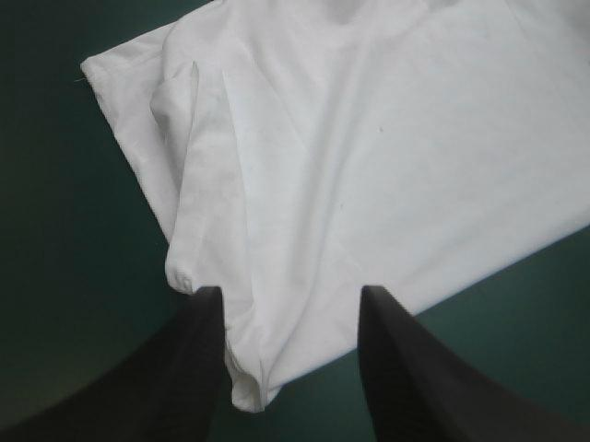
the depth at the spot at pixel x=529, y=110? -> 41.3 cm
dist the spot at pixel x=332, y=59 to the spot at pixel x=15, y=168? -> 28.5 cm
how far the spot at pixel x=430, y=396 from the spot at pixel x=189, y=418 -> 4.4 cm
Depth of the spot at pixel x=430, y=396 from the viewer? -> 7.0 cm
